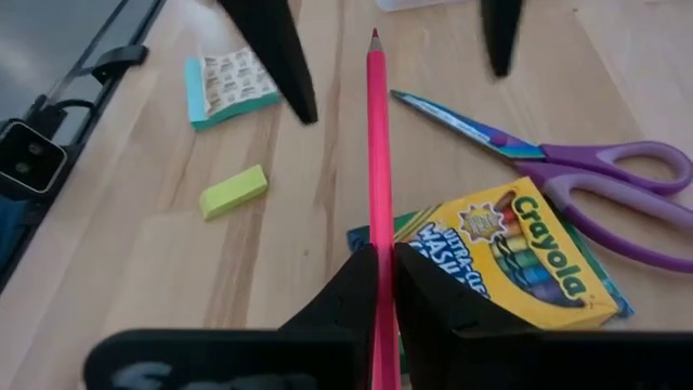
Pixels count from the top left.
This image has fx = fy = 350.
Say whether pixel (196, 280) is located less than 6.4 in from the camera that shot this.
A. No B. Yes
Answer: A
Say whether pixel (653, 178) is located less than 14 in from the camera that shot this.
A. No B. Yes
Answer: B
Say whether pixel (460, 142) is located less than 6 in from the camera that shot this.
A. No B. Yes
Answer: A
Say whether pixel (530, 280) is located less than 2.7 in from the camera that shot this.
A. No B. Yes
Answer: A
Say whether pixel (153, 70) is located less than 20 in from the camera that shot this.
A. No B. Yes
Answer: B
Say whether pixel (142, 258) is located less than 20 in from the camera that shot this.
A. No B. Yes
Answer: B
